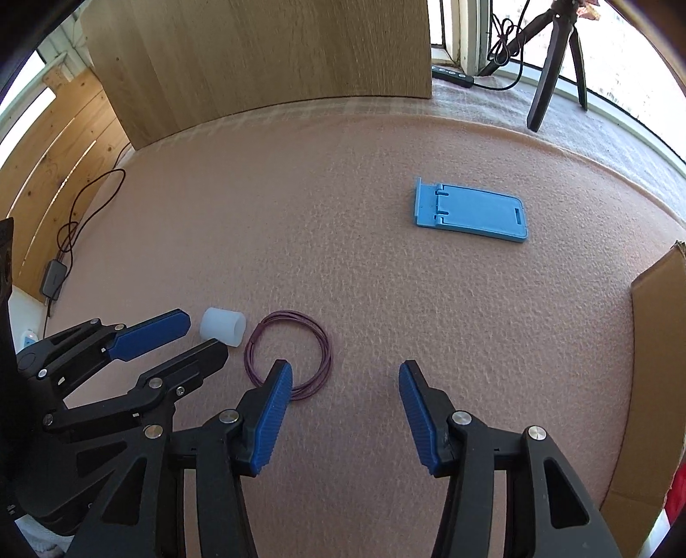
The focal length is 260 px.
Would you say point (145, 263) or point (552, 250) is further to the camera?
point (145, 263)

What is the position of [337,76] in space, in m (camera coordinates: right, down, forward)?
(-0.007, -0.242, 0.213)

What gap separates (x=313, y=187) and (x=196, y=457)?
0.18 m

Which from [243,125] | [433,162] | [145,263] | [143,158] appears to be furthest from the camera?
[143,158]

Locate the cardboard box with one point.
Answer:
(656, 365)

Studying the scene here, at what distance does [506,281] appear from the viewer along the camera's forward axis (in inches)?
5.21

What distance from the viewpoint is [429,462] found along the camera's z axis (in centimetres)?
6.7

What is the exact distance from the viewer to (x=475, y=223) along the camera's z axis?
0.14 meters

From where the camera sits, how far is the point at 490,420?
10.9 centimetres

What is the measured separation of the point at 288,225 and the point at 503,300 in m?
0.14

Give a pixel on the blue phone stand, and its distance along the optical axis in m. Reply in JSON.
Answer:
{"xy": [470, 210], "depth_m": 0.148}

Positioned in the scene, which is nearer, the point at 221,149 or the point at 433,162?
the point at 433,162

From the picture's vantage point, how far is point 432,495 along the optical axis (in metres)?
0.10

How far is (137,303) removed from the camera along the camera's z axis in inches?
7.31

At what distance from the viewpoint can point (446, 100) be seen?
207 mm

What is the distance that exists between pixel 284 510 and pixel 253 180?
24.4 cm

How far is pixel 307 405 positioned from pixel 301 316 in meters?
0.05

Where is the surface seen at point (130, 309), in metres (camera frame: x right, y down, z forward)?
(-0.197, 0.010, 0.185)

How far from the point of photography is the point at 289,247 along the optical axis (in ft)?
0.55
